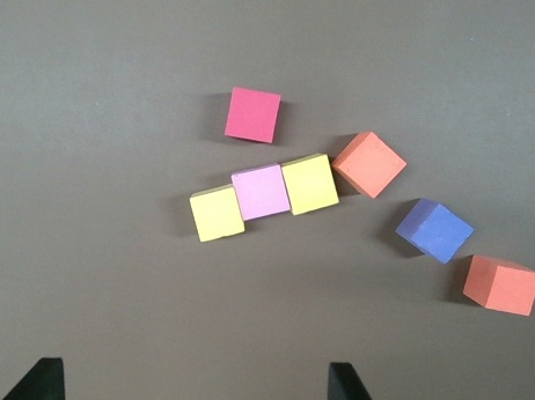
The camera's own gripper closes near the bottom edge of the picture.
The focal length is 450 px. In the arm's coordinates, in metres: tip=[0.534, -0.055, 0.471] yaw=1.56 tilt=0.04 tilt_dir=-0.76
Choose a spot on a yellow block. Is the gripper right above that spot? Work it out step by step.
Yellow block: pixel (217, 214)
Where the gripper would land: (226, 227)
Offset right in the image ≈ -0.011 m
Offset up in the image ≈ 0.017 m
Image right, in the arm's axes = (cos(yaw), sin(yaw)) = (cos(1.56), sin(1.56)) = (0.011, 1.000)
Image up, in the arm's axes = (-sin(yaw), cos(yaw)) = (-1.000, 0.011)
Move = offset right × image right + offset up × image up = -0.011 × (0.011, 1.000) + 0.017 × (-1.000, 0.011) = (-0.017, -0.011) m
Goal = tip + move = (0.534, -0.055) + (-0.017, -0.011) = (0.517, -0.066) m
Length of the move = √((-0.017)² + (-0.011)²) = 0.02025 m
Lined up (within 0.02 m)? 0.02025 ≥ 0.02, so no
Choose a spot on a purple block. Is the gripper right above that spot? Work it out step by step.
Purple block: pixel (261, 187)
Where the gripper would land: (226, 227)
Offset right in the image ≈ 0.045 m
Offset up in the image ≈ 0.049 m
Image right, in the arm's axes = (cos(yaw), sin(yaw)) = (cos(1.56), sin(1.56)) = (0.011, 1.000)
Image up, in the arm's axes = (-sin(yaw), cos(yaw)) = (-1.000, 0.011)
Move = offset right × image right + offset up × image up = 0.045 × (0.011, 1.000) + 0.049 × (-1.000, 0.011) = (-0.049, 0.046) m
Goal = tip + move = (0.534, -0.055) + (-0.049, 0.046) = (0.485, -0.009) m
Length of the move = √((-0.049)² + 0.046²) = 0.067 m
Lined up (within 0.02 m)? 0.067 ≥ 0.02, so no
